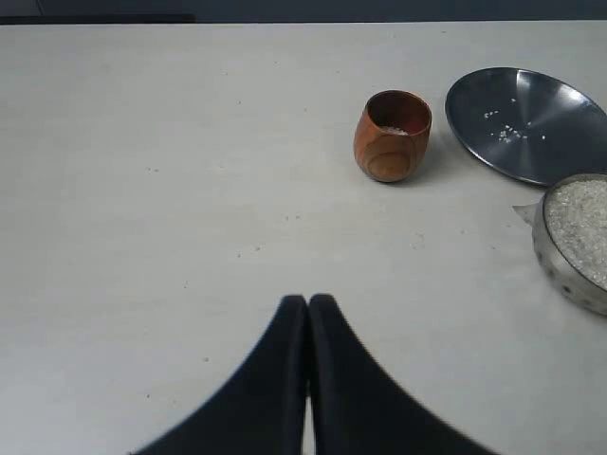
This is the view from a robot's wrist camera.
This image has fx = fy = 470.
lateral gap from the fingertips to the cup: right by 9.5 cm
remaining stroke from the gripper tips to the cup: 33.3 cm
